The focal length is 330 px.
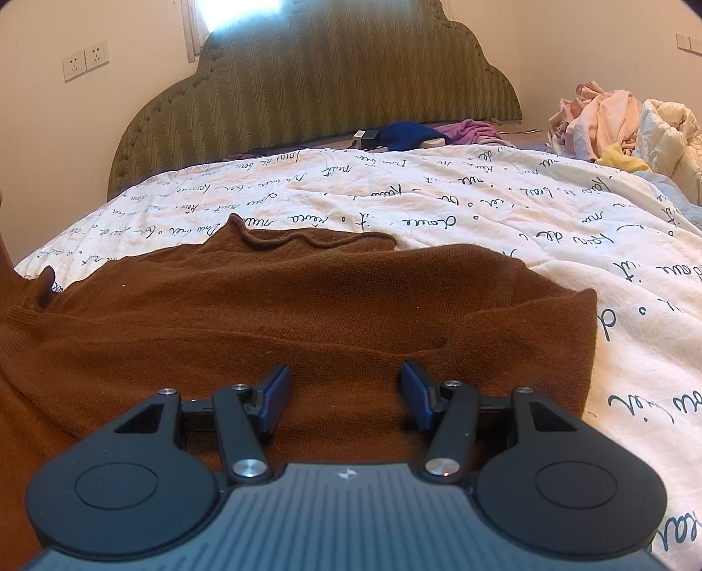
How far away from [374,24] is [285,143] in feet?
2.101

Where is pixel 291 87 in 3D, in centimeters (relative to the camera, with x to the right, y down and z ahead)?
(-20.2, -73.0, 96.5)

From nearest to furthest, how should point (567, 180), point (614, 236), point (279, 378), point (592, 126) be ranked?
point (279, 378) < point (614, 236) < point (567, 180) < point (592, 126)

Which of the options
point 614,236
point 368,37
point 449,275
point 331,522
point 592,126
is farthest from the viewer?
point 368,37

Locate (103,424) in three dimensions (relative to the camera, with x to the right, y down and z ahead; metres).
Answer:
(-0.129, 0.067, 0.127)

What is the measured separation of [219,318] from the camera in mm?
190

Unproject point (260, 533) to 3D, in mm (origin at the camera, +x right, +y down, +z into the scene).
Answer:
(-14, 37, 40)

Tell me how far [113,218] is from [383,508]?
56.4 centimetres

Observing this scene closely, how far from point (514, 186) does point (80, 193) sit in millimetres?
1176

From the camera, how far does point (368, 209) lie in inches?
12.66

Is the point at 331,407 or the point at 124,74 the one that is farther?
the point at 124,74

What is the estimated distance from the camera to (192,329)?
17.9 centimetres

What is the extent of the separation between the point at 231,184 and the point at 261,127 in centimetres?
68.2

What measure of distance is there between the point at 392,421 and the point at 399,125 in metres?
0.939

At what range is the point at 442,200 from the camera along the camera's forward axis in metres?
0.300

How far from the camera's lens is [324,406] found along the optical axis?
0.127 metres

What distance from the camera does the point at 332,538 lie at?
0.040m

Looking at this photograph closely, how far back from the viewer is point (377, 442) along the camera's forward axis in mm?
116

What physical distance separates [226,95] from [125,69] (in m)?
0.386

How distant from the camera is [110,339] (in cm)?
17.9

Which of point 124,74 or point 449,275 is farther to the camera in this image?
point 124,74

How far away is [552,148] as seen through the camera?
68.7 centimetres

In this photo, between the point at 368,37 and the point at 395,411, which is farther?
the point at 368,37
